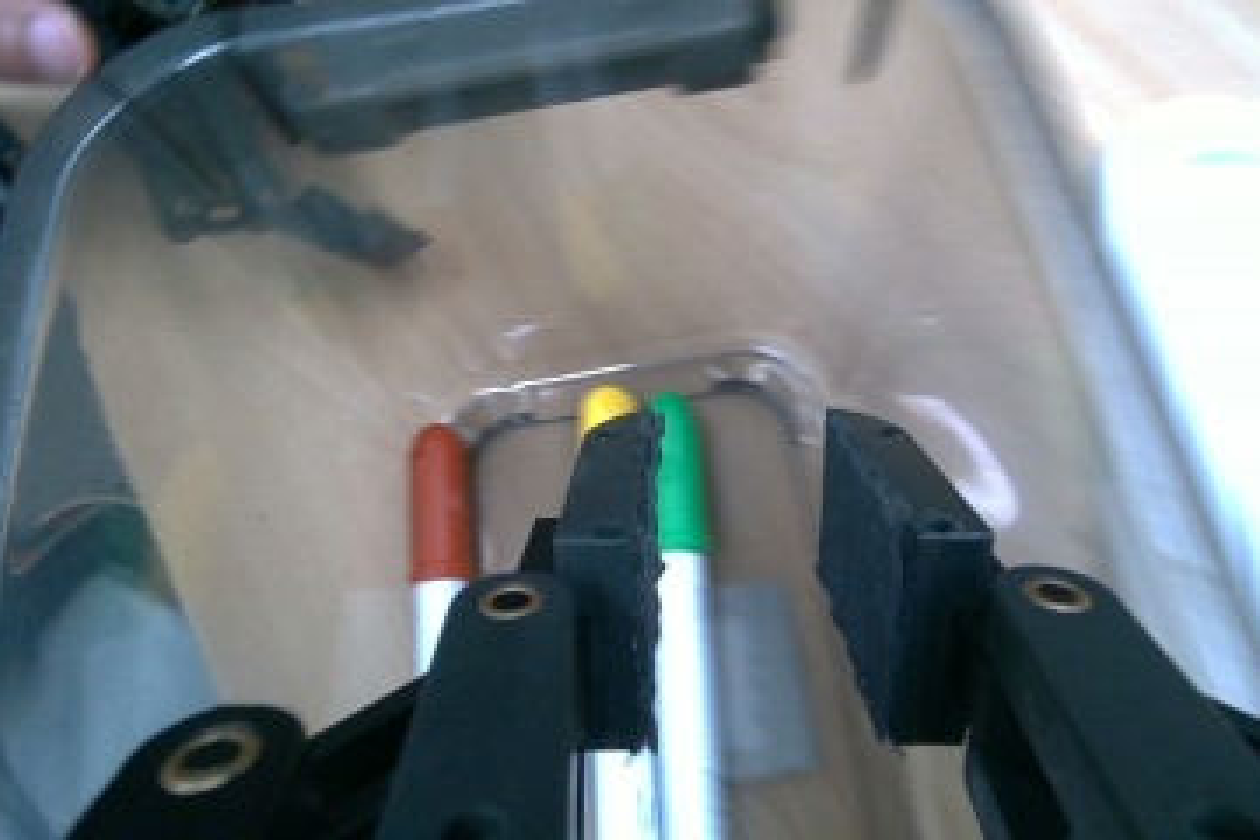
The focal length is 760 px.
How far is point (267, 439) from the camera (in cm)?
24.5
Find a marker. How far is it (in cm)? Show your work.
Position in the image: (446, 568)
Endpoints: (414, 549), (470, 549)
Apparent size = 470 - 414 = 56 px
Physical size ≈ 1.5 cm
Depth = focal length * physical size / apparent size = 760 * 1.5 / 56 = 20.4 cm
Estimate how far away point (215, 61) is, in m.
0.132
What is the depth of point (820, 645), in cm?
21.1
